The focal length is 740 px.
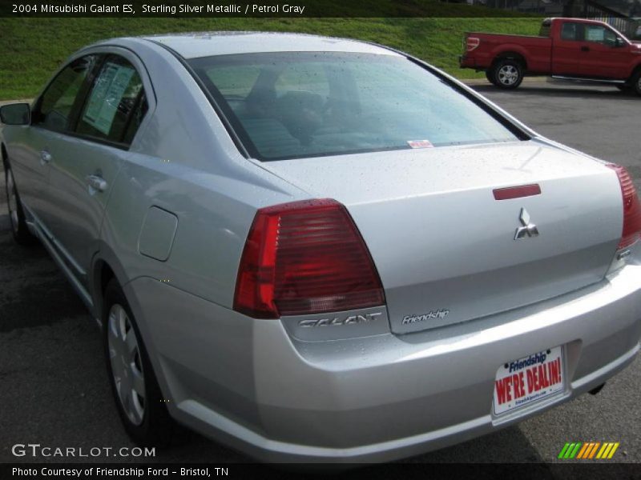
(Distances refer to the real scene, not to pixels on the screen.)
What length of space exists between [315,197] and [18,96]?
564 inches

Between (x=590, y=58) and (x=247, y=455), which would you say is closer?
(x=247, y=455)

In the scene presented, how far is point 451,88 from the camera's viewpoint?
11.7 ft

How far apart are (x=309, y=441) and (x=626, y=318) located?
1.29 meters

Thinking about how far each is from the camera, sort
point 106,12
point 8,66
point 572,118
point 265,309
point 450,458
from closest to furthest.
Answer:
point 265,309 → point 450,458 → point 572,118 → point 8,66 → point 106,12

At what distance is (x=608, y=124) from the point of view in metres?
13.0

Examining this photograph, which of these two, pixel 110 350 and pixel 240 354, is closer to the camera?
pixel 240 354

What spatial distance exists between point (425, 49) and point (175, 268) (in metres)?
22.9

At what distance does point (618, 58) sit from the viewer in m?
18.2

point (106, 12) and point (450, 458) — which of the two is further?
point (106, 12)

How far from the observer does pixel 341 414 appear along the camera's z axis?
2.15 meters

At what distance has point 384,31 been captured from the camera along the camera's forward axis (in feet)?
83.0

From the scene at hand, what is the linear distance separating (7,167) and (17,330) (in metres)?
2.00

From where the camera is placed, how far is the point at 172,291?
248 cm

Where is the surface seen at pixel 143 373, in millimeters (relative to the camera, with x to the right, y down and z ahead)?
(-663, 501, 2775)

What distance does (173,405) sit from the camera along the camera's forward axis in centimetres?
258

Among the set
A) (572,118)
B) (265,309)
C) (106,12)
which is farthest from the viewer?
(106,12)

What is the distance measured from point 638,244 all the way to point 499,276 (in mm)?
826

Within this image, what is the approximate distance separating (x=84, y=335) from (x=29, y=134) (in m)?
1.41

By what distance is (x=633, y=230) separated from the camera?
2824 millimetres

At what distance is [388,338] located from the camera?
2.24 m

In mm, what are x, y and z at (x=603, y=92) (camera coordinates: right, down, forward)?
(7403, -3864, 19328)

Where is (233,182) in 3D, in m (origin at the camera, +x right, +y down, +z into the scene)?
(-0.29, -0.19, 2.45)
